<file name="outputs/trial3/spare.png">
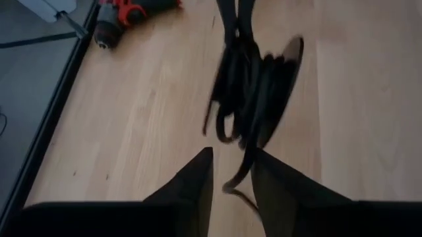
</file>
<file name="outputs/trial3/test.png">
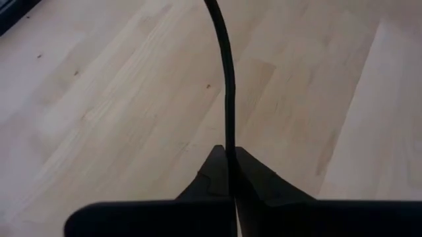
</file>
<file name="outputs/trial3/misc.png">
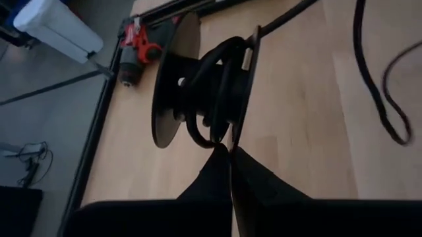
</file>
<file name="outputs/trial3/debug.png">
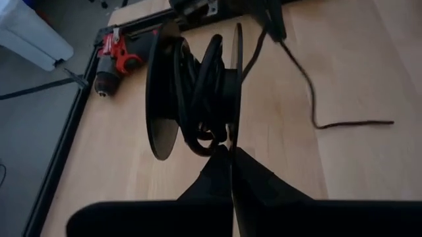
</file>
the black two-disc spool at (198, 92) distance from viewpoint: 105 millimeters
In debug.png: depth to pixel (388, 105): 282 millimeters
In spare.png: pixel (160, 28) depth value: 439 millimeters
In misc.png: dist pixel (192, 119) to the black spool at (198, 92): 15 millimeters
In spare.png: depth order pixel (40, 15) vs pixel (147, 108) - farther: pixel (40, 15)
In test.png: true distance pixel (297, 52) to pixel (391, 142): 136 millimeters
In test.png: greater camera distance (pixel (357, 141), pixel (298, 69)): pixel (298, 69)
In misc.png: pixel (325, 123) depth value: 281 millimeters
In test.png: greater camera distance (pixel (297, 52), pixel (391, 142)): pixel (297, 52)
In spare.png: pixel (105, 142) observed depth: 370 millimeters
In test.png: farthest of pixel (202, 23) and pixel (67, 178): pixel (202, 23)
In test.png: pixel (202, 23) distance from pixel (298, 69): 141 millimeters
